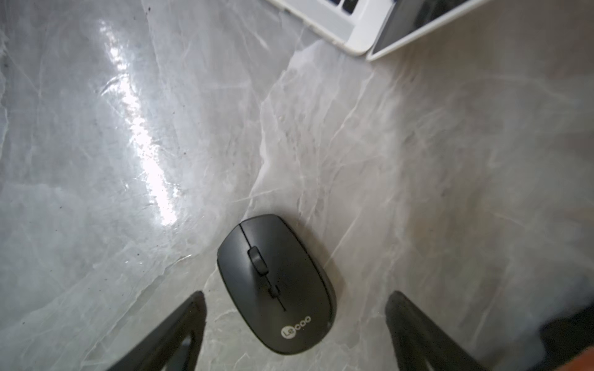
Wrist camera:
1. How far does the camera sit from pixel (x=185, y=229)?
14.4 cm.
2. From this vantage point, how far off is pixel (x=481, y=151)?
15.8 cm.
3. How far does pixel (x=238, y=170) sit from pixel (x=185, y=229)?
5.4 cm.
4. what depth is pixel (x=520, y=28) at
14.3 cm.
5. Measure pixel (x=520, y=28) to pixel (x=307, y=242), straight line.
20.4 cm.
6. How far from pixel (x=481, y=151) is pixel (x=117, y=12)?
25.5 cm.
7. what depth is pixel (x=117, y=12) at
11.9 cm.
